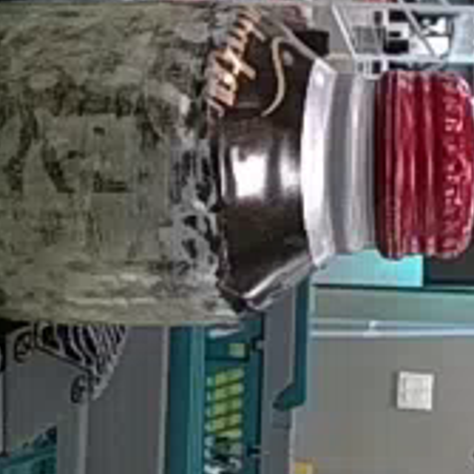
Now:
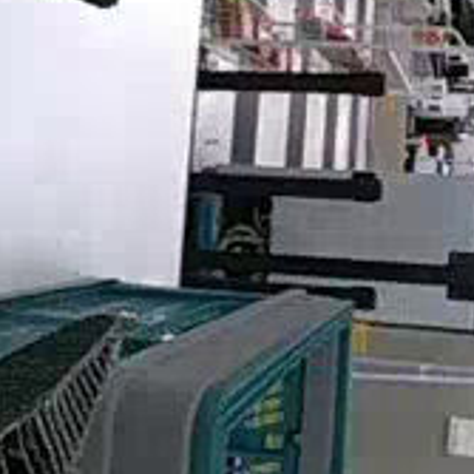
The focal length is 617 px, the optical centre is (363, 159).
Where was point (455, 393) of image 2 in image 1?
[403, 347]
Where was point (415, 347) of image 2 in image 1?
[364, 306]
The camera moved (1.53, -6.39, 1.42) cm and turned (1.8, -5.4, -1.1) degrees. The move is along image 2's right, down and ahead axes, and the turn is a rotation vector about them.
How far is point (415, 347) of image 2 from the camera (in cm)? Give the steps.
Same point in image 1: (364, 306)
Lens distortion: small
Corrected for the turn = (364, 306) rotated by (-1.8, 5.4, 1.1) degrees = (420, 328)
Parallax in y = 328 − 347 = -19 px
Pixels from centre = 328 − 159 = 169 px
Depth = (focal length × move down − pixels from centre × move ahead) ÷ parallax = (617 × (-6.39) − 169 × 1.42) ÷ (-19) = (-3942.63 − 239.98) ÷ (-19) = -4182.61 ÷ (-19) = 220.1 cm
